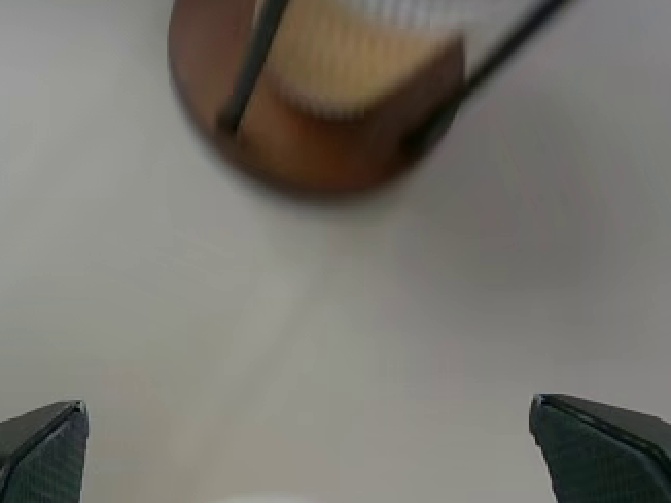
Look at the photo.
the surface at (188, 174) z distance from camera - 27.2 cm
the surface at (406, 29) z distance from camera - 21.4 cm
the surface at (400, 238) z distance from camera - 29.1 cm
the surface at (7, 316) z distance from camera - 24.5 cm
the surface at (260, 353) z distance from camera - 26.8 cm
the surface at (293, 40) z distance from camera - 24.3 cm
